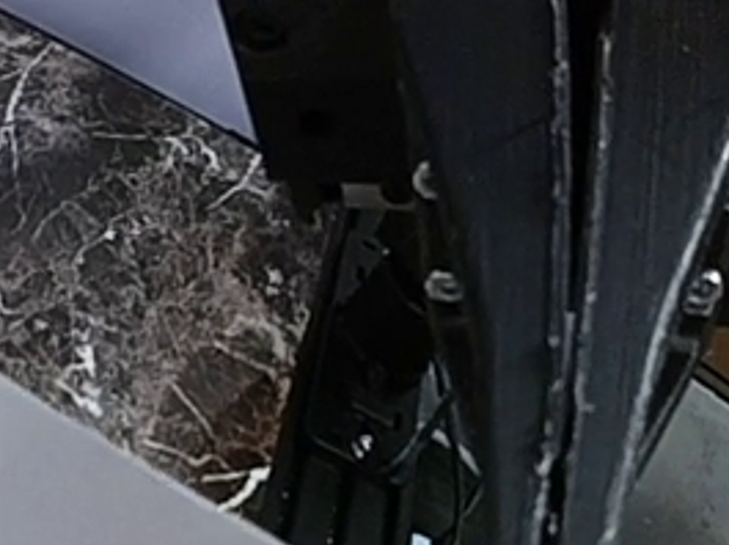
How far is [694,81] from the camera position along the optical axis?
0.10 m

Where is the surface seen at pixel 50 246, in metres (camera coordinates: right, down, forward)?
(-0.170, -0.017, 0.498)

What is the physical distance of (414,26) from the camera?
4.33 inches

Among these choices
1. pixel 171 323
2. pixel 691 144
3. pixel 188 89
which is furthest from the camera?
pixel 188 89

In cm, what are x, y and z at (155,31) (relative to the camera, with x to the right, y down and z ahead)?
(-15.3, -18.2, 68.2)

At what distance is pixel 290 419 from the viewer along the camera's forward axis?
1.658 feet

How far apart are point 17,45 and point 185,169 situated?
0.15m

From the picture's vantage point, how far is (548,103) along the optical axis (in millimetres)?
102

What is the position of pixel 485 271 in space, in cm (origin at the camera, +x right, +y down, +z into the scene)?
(1.2, 0.0, 9.6)

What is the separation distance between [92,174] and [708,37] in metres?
0.50

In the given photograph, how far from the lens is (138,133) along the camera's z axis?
61.1 centimetres

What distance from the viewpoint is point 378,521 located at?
494mm

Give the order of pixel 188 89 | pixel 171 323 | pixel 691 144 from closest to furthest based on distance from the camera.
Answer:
1. pixel 691 144
2. pixel 171 323
3. pixel 188 89

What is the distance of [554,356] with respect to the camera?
92 millimetres

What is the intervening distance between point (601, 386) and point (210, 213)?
524 millimetres

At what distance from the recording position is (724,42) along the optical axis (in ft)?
0.33

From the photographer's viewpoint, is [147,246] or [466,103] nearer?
[466,103]

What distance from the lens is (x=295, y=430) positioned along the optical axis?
0.50 m

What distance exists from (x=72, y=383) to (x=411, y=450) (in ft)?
0.65

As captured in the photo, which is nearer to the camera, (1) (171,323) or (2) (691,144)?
(2) (691,144)

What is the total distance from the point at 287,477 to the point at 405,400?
10.7 centimetres

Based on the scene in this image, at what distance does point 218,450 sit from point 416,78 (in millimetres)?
386
